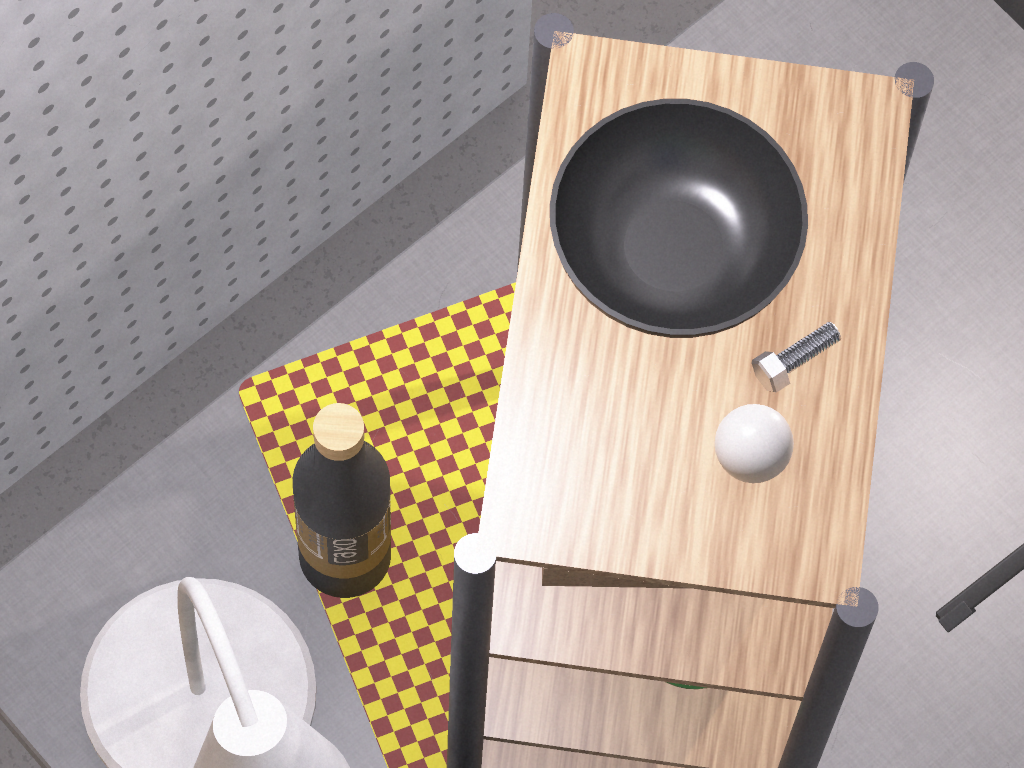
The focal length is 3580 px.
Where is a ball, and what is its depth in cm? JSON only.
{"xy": [754, 443], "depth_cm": 178.5}
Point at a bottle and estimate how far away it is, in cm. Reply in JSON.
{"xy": [342, 506], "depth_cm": 216.8}
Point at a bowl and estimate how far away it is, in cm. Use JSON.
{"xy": [678, 217], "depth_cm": 186.7}
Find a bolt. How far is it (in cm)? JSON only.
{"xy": [793, 357], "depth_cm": 182.9}
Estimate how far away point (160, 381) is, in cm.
330.5
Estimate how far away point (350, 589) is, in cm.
229.6
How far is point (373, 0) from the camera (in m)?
3.005
